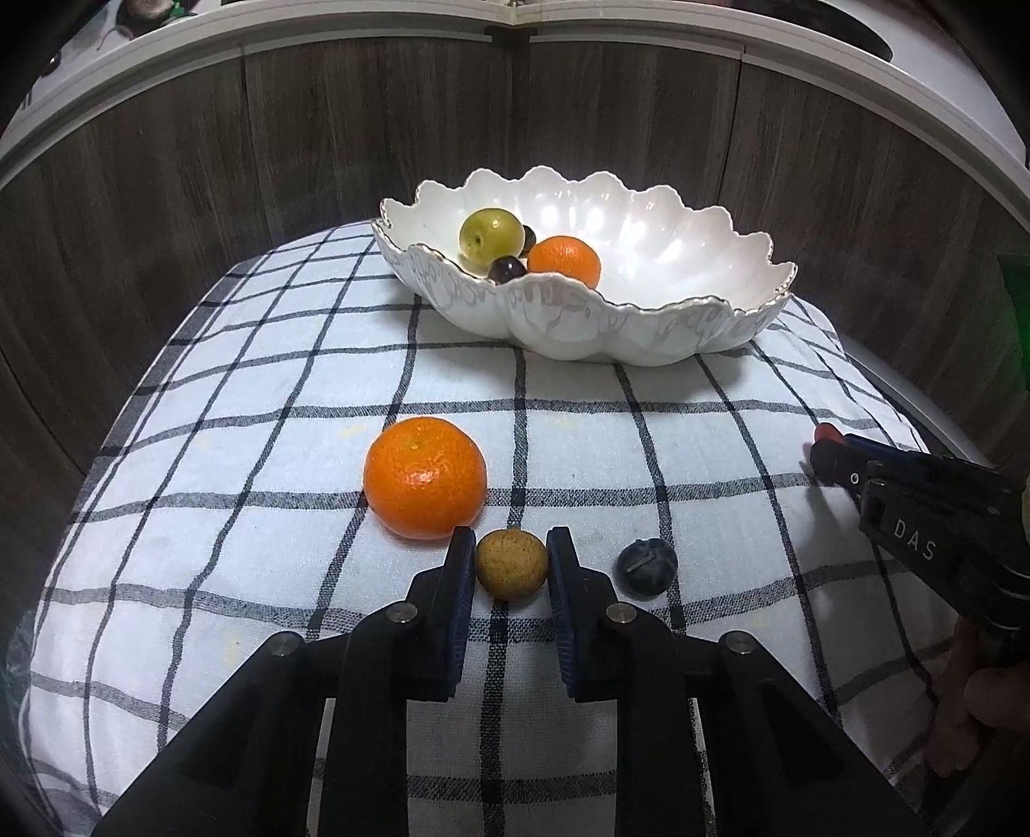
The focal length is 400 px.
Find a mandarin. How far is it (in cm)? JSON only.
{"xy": [423, 469], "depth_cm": 12.6}
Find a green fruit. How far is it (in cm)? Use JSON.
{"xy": [491, 234], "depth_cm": 25.4}
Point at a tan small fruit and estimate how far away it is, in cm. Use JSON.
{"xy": [509, 556], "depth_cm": 10.9}
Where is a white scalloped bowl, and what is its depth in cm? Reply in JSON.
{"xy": [684, 286], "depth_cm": 27.9}
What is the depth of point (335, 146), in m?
0.376
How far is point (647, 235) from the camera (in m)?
0.314
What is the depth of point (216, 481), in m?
0.153
